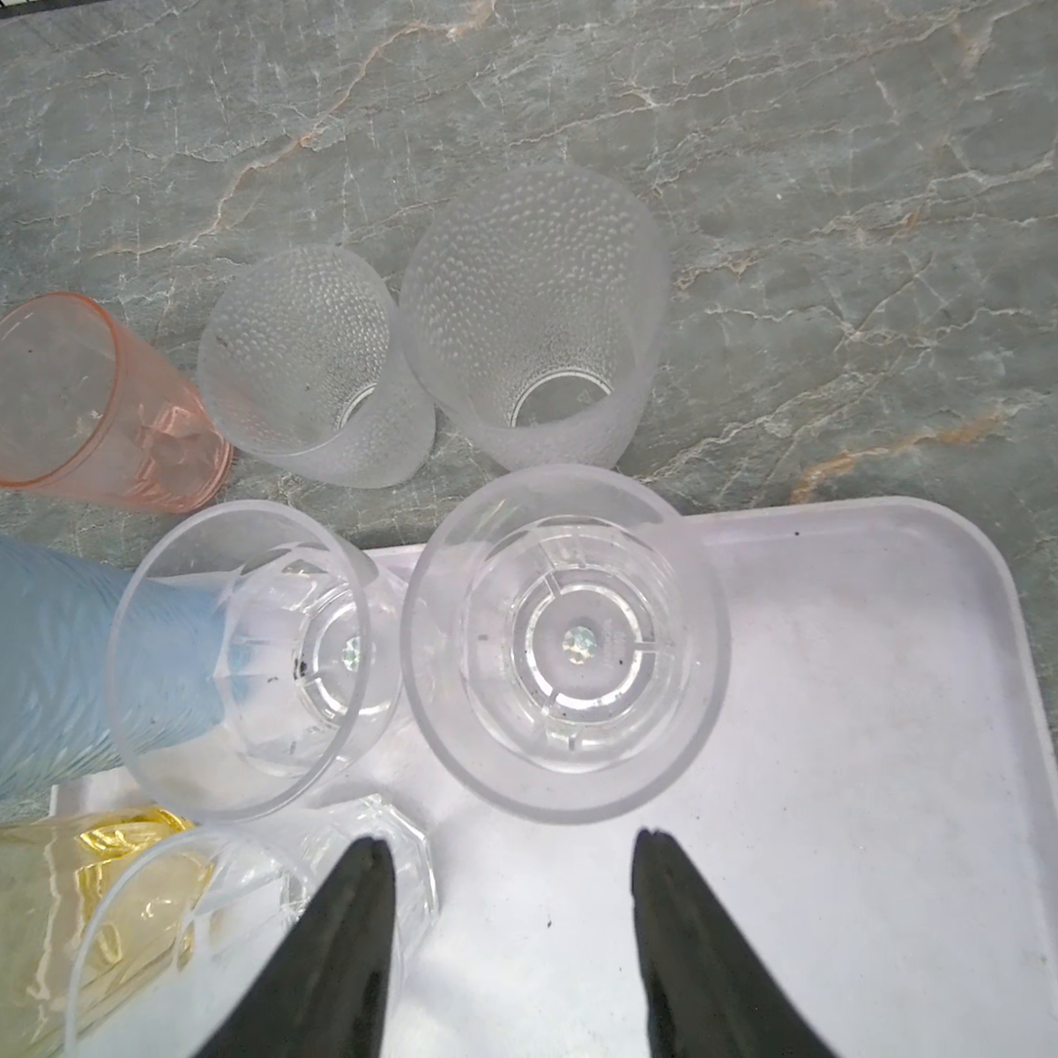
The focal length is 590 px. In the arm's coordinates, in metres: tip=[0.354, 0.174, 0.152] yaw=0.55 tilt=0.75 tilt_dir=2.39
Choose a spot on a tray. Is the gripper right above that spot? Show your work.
Tray: pixel (866, 813)
Where the gripper would land: (554, 801)
Error right in the image ≈ 0.095 m
Error up in the image ≈ -0.015 m
Image right, in the arm's axes = (cos(yaw), sin(yaw)) = (cos(0.55), sin(0.55)) = (0.853, 0.523)
Image up, in the arm's axes = (-sin(yaw), cos(yaw)) = (-0.523, 0.853)
Move = error right * image right + error up * image up = 0.095 * (0.853, 0.523) + (-0.015) * (-0.523, 0.853) = (0.089, 0.037) m
New position = tip + move = (0.354, 0.174) + (0.089, 0.037) = (0.443, 0.211) m
Length of the move = sqrt(0.089^2 + 0.037^2) = 0.096 m
Lined up (within 0.02 m)? 0.096 >= 0.02, so no
